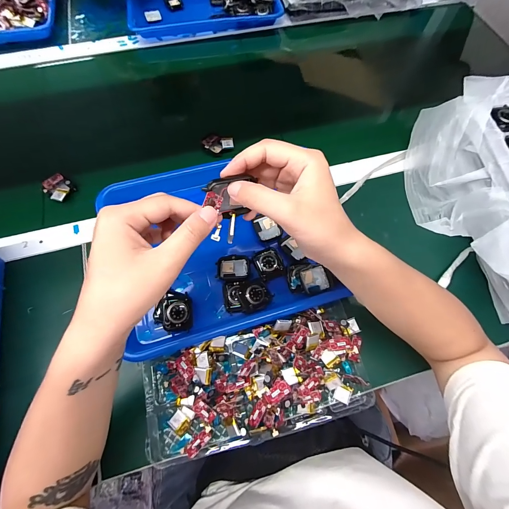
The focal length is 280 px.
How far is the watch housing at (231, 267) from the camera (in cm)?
37.5
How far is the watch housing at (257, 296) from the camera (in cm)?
35.8
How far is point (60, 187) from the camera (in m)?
0.435
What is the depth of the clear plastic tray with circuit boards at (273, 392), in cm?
33.2
